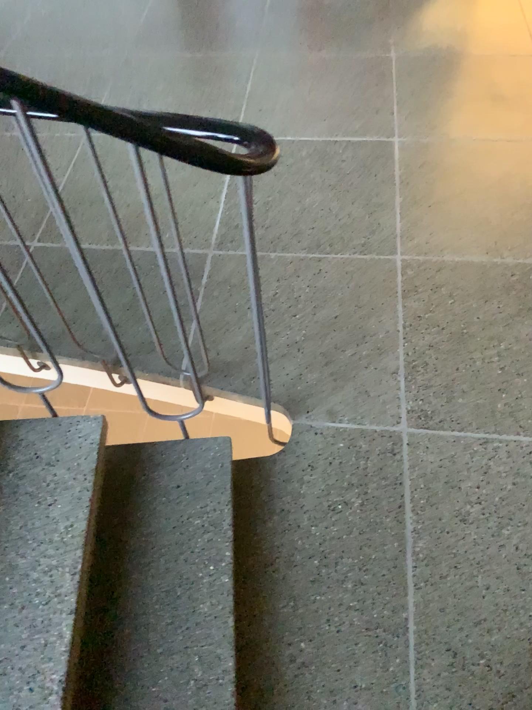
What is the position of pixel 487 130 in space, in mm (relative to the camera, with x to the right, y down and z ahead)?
(944, -920, 2490)

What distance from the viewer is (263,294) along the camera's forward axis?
2.03 metres

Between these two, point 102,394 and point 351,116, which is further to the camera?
point 351,116

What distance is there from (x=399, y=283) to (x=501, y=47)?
1693 millimetres

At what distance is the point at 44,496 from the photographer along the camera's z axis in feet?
4.22

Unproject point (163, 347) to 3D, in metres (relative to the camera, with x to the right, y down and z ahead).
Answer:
(-0.30, 0.00, 1.75)

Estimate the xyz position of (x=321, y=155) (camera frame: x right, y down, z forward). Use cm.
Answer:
(24, -80, 245)

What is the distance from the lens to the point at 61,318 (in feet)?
5.94

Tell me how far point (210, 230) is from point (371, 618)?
1430mm

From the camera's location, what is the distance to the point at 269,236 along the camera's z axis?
2.18 meters

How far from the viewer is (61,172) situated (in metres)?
1.93

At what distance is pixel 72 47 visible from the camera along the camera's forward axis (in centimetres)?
310

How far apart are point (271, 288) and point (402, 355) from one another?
0.50 metres

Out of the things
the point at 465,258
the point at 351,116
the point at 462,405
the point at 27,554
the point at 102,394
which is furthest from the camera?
the point at 351,116

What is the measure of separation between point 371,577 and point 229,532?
14.2 inches

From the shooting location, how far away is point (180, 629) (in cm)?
125

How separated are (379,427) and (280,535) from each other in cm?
42

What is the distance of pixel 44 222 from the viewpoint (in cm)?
193

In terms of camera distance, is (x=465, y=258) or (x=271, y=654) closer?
(x=271, y=654)

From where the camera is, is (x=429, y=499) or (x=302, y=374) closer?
(x=429, y=499)

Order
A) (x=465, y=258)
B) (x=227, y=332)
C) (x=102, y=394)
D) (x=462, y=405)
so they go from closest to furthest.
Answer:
(x=102, y=394) < (x=462, y=405) < (x=227, y=332) < (x=465, y=258)

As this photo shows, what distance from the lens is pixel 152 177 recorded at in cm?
187

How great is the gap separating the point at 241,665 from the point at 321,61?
2.68 metres
